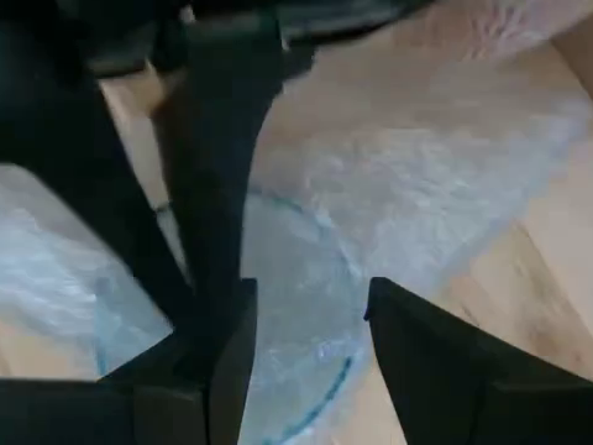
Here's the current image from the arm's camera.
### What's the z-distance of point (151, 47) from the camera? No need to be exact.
It's 4 in away.

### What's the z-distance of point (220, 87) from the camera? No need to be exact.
It's 4 in away.

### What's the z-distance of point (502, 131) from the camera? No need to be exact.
It's 11 in away.

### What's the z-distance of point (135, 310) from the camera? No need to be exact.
It's 9 in away.

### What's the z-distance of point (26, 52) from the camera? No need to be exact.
It's 3 in away.

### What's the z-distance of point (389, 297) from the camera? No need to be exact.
It's 4 in away.

